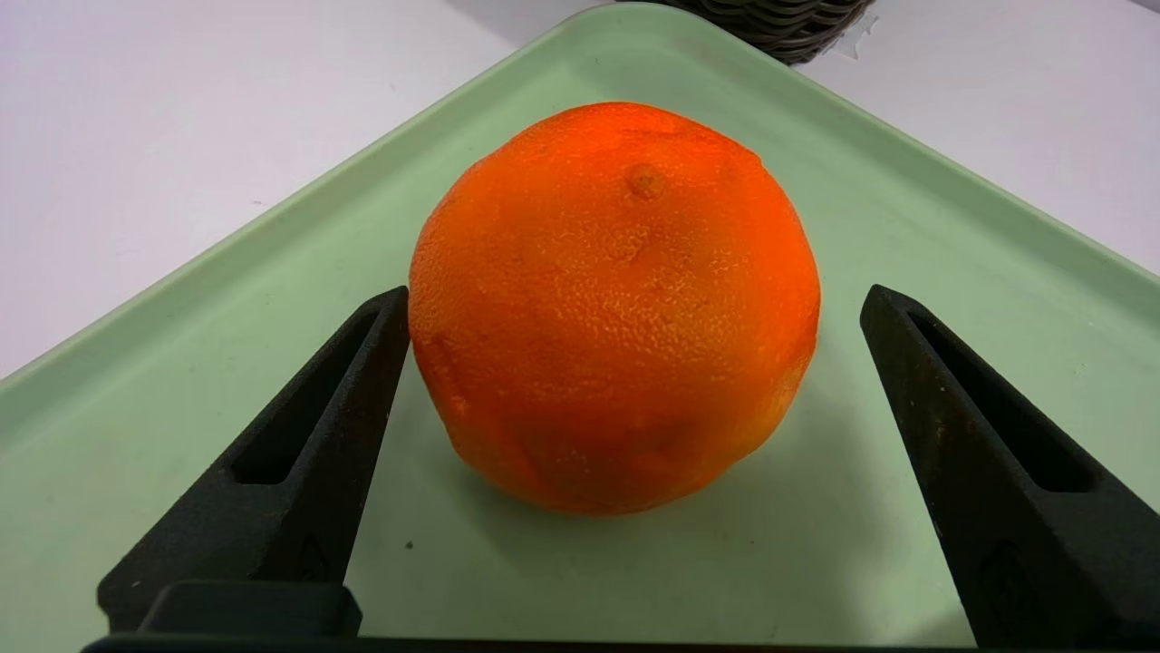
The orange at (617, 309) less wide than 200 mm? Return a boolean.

true

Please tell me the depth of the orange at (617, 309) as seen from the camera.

Close to 3.3 in.

